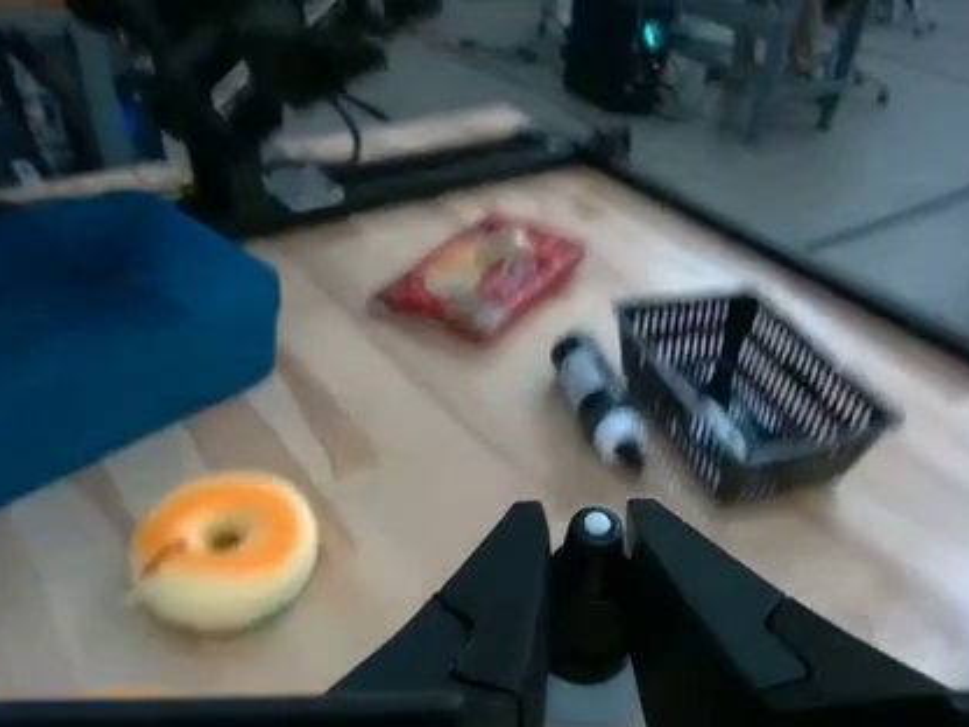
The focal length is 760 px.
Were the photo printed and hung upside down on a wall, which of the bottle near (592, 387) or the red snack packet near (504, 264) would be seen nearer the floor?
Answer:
the red snack packet
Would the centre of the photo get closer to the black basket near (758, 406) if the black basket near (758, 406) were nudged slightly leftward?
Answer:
yes
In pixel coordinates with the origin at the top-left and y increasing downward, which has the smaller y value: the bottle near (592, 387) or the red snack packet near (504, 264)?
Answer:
the red snack packet
